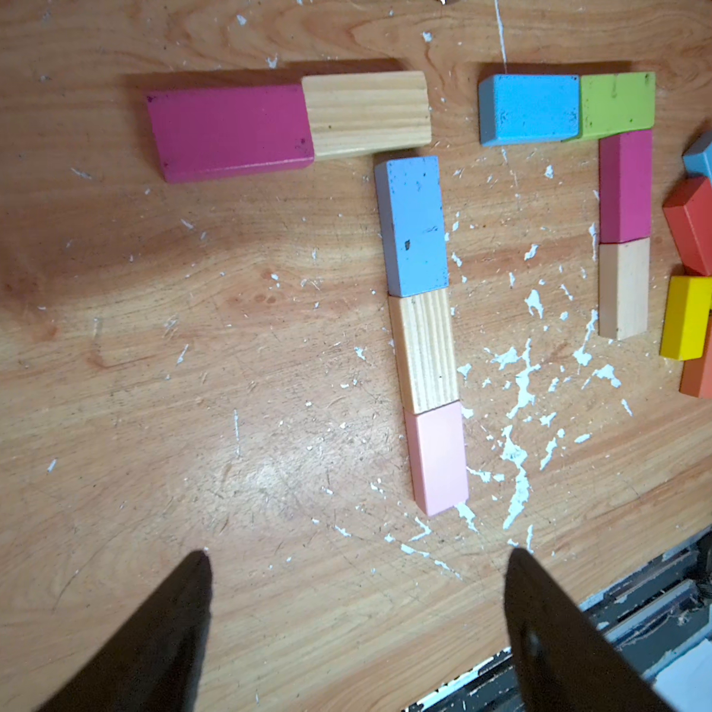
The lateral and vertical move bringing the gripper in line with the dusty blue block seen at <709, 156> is 0.24 metres to the right and 0.07 metres up.
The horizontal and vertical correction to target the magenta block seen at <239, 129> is 0.05 metres to the left and 0.09 metres up.
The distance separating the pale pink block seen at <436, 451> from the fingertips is 0.14 metres.
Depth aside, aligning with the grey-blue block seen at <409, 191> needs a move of 0.02 metres to the right and 0.06 metres up.
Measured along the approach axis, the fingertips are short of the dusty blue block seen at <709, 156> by 0.23 metres.
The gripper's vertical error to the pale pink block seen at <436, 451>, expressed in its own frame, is 0.06 metres down.
